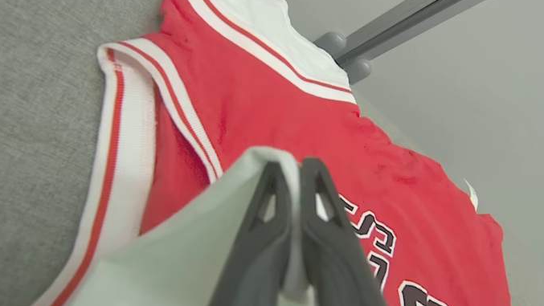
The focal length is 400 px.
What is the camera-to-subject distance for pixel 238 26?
24.8cm

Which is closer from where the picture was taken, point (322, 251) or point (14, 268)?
point (322, 251)

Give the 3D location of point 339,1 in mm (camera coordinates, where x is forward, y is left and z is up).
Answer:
(576, -101, 228)

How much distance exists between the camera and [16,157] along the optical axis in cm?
14.7

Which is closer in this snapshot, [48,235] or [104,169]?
[48,235]

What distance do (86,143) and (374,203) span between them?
0.19 metres

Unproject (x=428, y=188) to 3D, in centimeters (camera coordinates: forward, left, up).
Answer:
(34.9, -14.2, -3.2)

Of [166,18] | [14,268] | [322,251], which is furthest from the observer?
[166,18]

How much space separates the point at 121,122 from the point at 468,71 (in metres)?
0.61

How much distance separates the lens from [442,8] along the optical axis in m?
0.55

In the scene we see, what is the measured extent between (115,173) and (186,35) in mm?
83

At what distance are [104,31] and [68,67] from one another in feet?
0.10

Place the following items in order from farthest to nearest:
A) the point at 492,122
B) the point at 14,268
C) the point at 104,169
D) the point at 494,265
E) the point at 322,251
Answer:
the point at 492,122
the point at 494,265
the point at 104,169
the point at 14,268
the point at 322,251

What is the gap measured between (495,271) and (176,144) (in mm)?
350

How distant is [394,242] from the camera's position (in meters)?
0.28

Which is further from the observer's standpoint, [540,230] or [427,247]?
[540,230]

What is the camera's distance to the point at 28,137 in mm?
151

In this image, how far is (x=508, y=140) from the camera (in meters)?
0.73

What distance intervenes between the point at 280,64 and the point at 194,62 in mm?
69

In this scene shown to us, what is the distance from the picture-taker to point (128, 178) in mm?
170

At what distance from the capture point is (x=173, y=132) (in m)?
0.19

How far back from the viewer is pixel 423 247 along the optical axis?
0.31 metres

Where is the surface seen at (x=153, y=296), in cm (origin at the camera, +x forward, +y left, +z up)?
(13.9, 4.0, -4.9)
